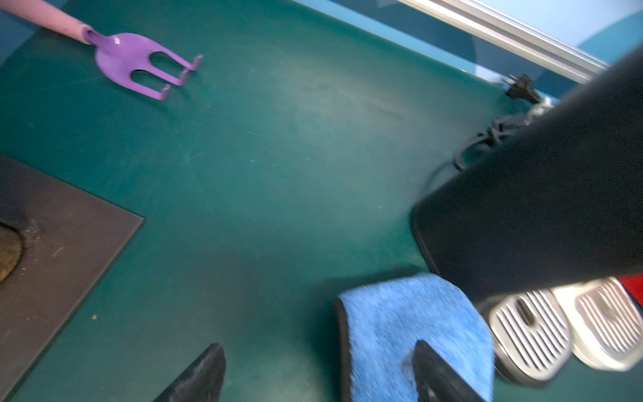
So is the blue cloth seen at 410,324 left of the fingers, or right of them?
For the blue cloth seen at 410,324, it's right.
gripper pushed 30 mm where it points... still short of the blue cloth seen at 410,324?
yes
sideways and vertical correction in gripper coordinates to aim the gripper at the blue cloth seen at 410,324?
Move 68 mm to the right and 61 mm down.
